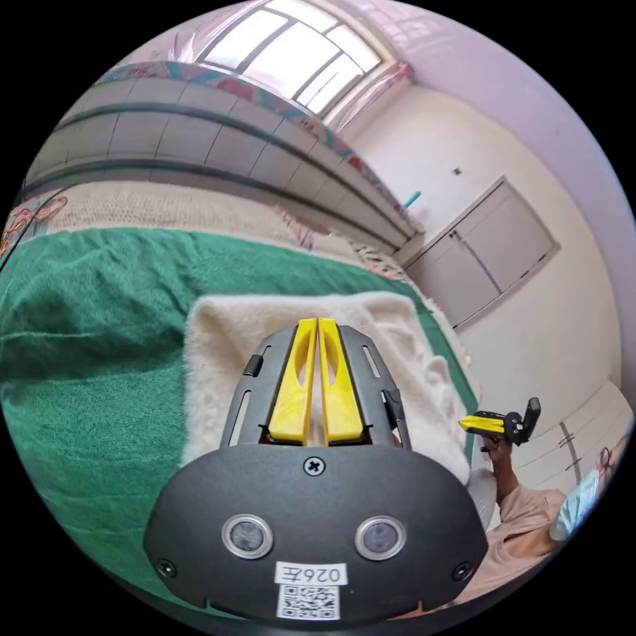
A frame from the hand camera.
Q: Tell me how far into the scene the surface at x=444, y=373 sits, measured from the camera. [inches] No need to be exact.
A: Estimated at 20 inches.
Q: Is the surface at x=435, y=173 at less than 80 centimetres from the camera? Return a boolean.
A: False
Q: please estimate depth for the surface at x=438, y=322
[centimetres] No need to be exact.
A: Estimated at 95 centimetres.
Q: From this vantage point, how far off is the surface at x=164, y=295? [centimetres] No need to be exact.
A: Estimated at 18 centimetres.
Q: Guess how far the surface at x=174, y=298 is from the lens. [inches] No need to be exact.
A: Its depth is about 8 inches.
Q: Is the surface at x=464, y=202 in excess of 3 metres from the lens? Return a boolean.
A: False
